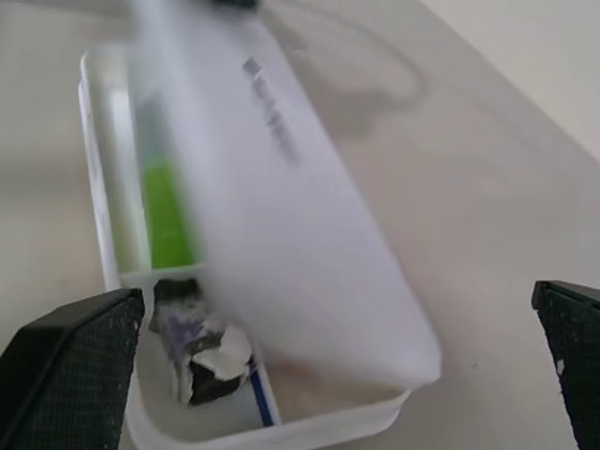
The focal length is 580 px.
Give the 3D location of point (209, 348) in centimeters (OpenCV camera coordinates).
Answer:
(-2.5, 3.3, 15.4)

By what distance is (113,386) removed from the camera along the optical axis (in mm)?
86

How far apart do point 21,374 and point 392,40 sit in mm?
333

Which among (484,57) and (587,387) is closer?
(587,387)

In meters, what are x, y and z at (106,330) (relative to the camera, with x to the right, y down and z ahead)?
(-0.028, 0.015, 0.083)

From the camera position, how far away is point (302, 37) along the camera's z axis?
0.333 meters

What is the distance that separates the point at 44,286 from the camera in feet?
0.608

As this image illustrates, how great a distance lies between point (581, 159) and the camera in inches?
12.52

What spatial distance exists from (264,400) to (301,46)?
0.220 meters

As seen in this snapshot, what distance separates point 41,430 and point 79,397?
1.0 cm

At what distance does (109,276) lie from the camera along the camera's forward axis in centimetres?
19.0

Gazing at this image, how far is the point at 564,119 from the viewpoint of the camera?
13.55 inches

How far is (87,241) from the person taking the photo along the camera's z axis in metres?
0.202

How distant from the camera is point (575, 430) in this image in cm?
8.8

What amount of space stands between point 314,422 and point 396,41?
0.883 feet

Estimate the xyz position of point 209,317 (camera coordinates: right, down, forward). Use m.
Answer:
(-0.026, 0.026, 0.162)

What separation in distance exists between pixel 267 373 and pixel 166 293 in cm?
4.0

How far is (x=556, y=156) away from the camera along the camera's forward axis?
31.4 centimetres
